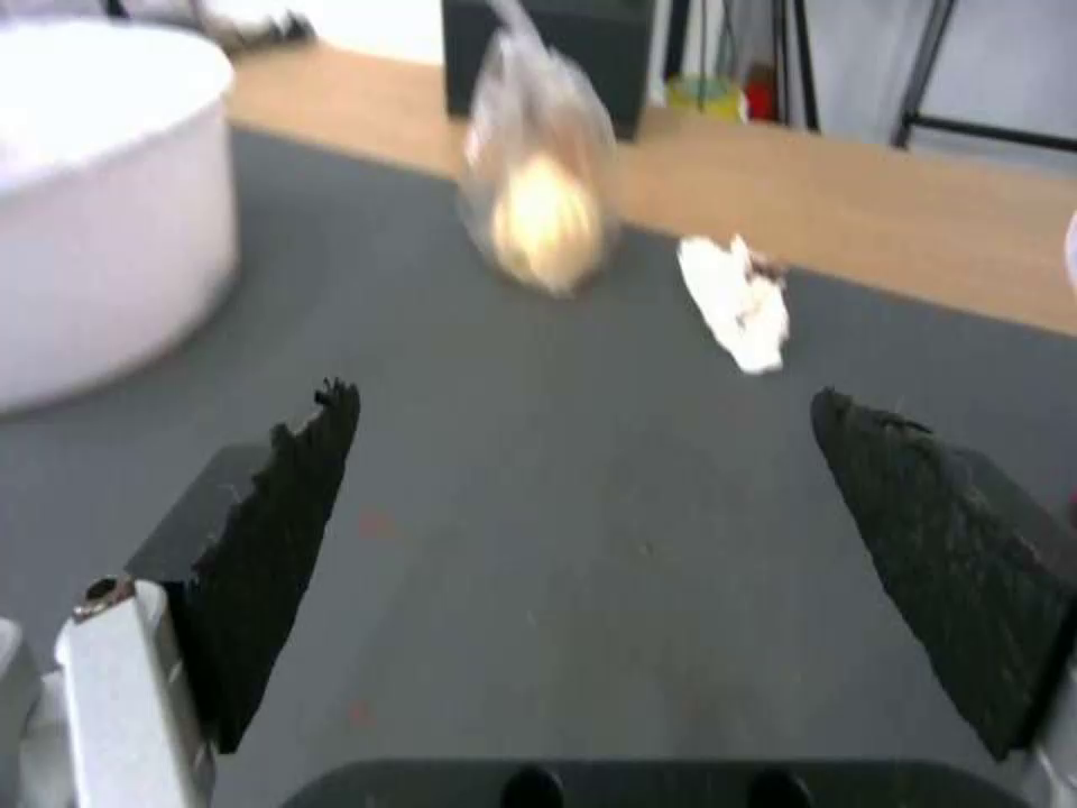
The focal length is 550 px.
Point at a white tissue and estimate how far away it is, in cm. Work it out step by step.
Location: (742, 306)
Opposite edges: (710, 240), (779, 368)
Size in pixels = sqrt((779 - 710)**2 + (368 - 240)**2) = 145 px
Real size ~ 8.8 cm
Distance = focal length * real size / size in pixels = 550 * 8.8 / 145 = 33.4 cm
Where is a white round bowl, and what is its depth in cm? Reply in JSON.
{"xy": [118, 194], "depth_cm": 24.5}
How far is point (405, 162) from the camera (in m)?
0.488
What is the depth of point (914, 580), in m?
0.091
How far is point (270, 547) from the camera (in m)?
0.086
